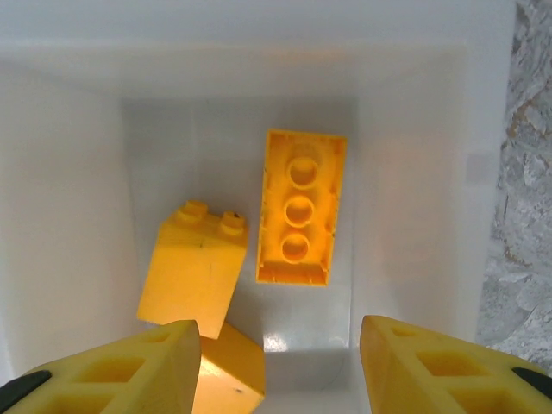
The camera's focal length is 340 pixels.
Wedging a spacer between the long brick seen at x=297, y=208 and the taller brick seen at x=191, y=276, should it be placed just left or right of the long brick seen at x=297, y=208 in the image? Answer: left
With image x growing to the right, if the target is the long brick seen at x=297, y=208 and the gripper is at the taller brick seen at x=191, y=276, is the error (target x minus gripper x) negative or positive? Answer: positive
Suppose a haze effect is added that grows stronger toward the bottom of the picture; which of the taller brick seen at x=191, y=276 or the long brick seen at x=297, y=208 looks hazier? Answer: the taller brick
